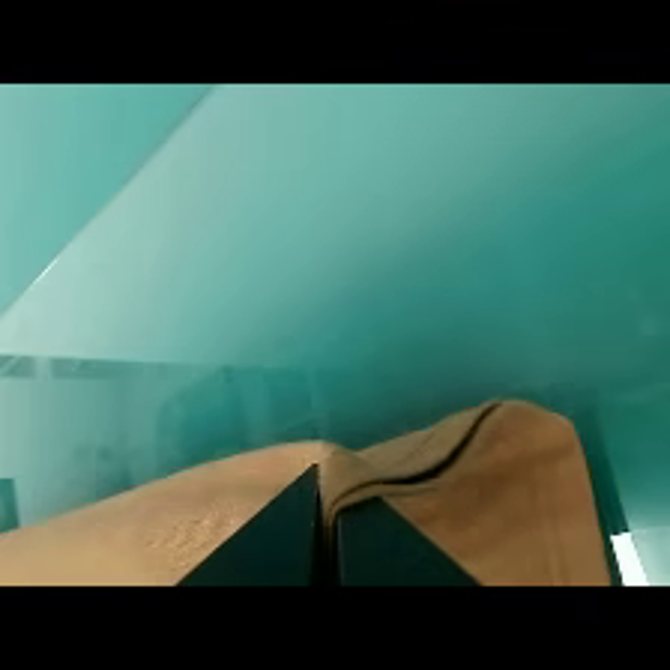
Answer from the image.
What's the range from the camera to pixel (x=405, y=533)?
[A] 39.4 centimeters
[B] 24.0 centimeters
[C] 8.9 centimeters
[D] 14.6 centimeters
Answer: D
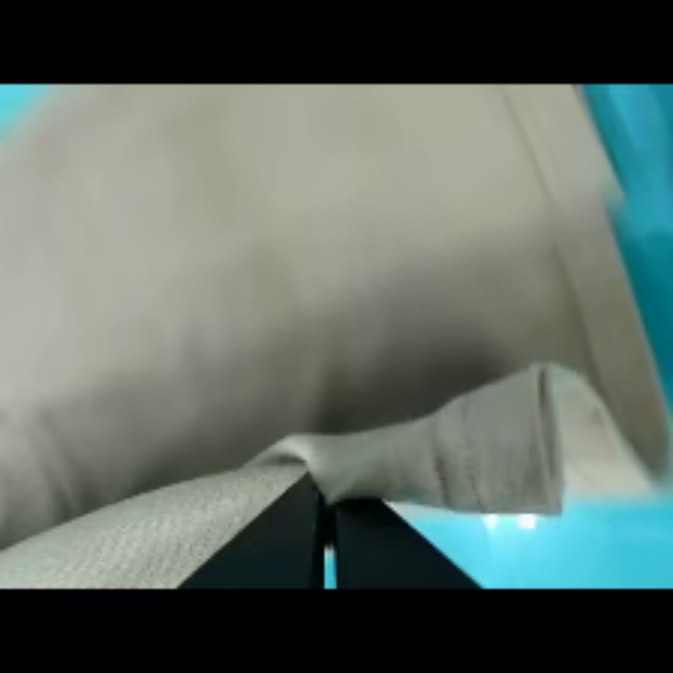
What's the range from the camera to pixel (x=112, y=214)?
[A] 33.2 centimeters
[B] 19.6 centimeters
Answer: A
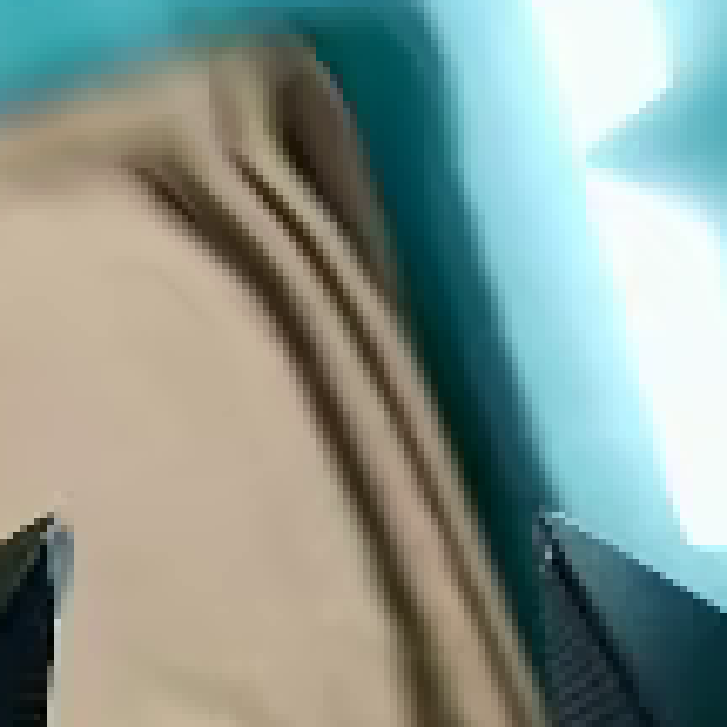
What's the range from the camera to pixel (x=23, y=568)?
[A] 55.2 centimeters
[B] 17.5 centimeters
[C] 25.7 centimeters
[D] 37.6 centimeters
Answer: B
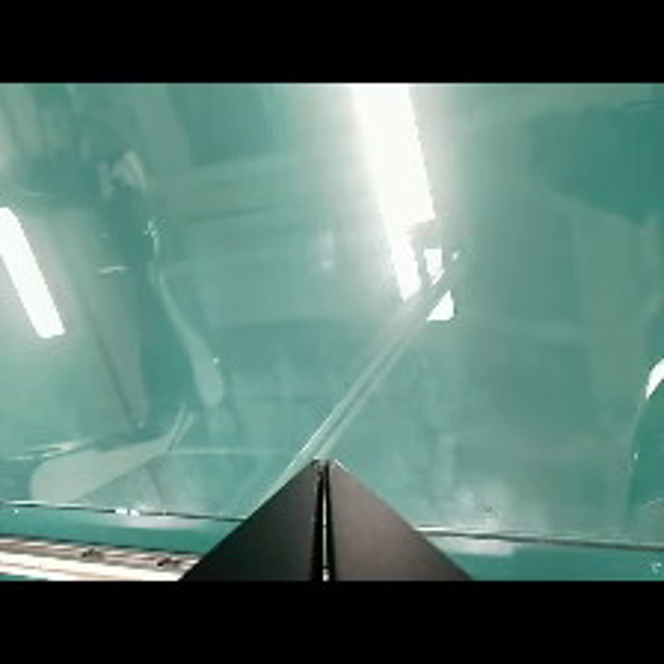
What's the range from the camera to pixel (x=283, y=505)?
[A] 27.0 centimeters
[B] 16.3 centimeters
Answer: B
